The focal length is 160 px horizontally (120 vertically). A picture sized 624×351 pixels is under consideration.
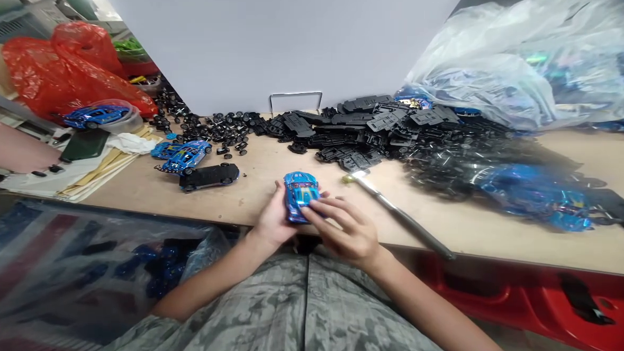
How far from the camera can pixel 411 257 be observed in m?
1.040

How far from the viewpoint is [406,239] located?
349 mm

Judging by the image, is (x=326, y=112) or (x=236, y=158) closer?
(x=236, y=158)

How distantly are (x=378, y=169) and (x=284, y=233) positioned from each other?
30.1 centimetres

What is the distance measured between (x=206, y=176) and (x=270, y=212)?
0.191 m

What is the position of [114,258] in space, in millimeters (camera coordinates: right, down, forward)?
(-1168, 659, 789)

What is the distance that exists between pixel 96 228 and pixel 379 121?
162.3 cm

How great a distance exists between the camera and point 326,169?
0.414 metres

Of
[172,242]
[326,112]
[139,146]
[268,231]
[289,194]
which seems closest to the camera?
[268,231]

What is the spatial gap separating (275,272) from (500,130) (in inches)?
27.49

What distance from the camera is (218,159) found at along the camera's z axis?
0.391 meters

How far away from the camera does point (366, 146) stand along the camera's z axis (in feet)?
1.463

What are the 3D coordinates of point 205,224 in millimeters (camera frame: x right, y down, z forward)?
(-396, 241, 553)

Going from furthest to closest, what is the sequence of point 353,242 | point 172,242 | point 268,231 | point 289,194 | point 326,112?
point 172,242, point 326,112, point 289,194, point 268,231, point 353,242

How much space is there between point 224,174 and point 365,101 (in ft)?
1.518

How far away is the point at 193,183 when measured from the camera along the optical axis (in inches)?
12.32

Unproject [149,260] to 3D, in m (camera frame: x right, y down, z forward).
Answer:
(-0.931, 0.652, 0.799)

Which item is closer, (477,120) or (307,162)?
(307,162)

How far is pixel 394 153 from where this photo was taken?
1.489 ft

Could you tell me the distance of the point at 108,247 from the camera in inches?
31.69

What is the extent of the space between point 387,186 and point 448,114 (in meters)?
0.349

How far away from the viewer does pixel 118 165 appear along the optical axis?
332mm

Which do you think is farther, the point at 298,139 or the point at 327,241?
the point at 298,139
